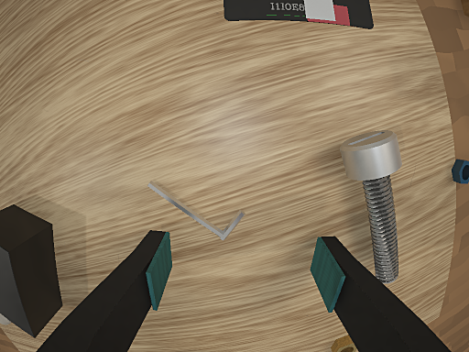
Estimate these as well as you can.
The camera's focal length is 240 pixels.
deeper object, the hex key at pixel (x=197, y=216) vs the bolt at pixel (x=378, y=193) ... the hex key
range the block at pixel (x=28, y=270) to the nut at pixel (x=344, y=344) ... 9.3 in
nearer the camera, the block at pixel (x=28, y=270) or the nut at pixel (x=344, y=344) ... the block
